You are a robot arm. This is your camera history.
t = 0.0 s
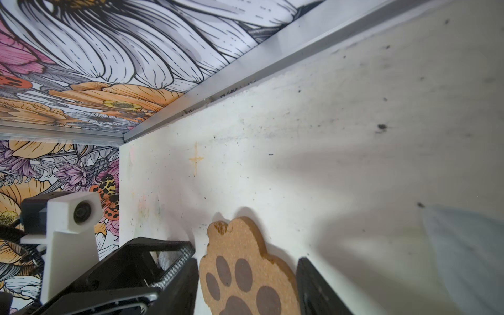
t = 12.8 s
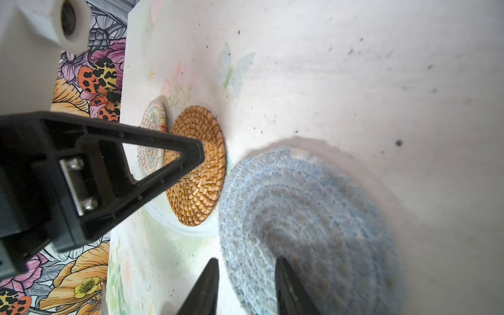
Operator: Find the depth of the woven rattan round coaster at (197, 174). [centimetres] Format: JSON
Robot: {"value_cm": 16.4}
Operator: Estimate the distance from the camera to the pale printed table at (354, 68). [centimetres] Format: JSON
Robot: {"value_cm": 8.1}
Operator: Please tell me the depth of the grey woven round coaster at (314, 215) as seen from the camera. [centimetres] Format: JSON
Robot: {"value_cm": 8.7}
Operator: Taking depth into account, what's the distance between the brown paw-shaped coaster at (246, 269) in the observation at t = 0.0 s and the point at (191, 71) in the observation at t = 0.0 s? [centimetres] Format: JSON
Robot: {"value_cm": 20.4}
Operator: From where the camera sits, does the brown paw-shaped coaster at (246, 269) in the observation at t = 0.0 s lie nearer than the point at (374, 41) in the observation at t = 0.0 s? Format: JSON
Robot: {"value": false}
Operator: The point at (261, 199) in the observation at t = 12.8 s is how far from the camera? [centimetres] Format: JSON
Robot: {"value_cm": 11.0}
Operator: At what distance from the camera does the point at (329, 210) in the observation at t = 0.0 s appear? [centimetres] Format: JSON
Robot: {"value_cm": 9.7}
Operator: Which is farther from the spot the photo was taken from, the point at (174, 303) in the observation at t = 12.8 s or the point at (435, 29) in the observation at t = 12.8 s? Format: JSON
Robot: {"value": "point at (174, 303) in the observation at t = 12.8 s"}
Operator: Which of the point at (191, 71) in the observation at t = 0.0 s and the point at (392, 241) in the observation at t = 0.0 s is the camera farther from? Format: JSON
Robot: {"value": "point at (191, 71) in the observation at t = 0.0 s"}
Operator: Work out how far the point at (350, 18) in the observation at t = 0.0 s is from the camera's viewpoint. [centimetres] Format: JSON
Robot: {"value_cm": 9.5}
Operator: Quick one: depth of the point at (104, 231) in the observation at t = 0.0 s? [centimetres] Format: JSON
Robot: {"value_cm": 61.1}
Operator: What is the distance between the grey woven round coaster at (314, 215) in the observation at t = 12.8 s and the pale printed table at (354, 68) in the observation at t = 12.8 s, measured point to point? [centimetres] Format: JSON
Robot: {"value_cm": 6.7}
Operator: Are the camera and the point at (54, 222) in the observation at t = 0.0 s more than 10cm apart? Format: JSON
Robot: {"value": true}
